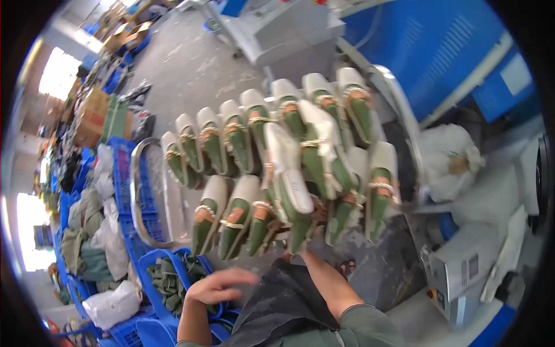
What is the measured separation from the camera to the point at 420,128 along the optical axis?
0.713 meters

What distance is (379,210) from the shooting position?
36.6 cm

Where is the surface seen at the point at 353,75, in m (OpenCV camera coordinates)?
(0.229, -0.315, 0.440)

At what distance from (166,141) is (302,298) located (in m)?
0.766

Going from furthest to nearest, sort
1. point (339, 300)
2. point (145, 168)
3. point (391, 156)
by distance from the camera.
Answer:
point (145, 168) → point (391, 156) → point (339, 300)

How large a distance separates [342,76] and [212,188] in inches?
20.77

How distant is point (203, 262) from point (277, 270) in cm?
60.7

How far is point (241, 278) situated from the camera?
30.8 cm

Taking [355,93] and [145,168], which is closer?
[355,93]

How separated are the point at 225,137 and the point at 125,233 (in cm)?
130.9

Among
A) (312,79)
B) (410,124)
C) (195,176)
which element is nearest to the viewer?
(410,124)

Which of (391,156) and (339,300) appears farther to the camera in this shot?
(391,156)

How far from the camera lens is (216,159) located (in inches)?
19.10

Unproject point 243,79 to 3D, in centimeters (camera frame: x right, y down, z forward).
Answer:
(-28.9, -84.7, 132.7)

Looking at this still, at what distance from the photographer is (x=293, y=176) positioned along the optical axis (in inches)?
14.66

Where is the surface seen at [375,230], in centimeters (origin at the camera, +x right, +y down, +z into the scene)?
(23.1, 12.2, 36.6)

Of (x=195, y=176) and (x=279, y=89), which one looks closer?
(x=279, y=89)

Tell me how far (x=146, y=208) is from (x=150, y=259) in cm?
56.4

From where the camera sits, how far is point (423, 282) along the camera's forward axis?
2.705 feet

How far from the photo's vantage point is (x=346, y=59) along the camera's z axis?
3.937 ft

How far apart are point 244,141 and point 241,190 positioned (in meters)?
0.141

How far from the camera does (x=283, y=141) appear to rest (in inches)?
15.25

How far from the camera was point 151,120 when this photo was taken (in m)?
1.498
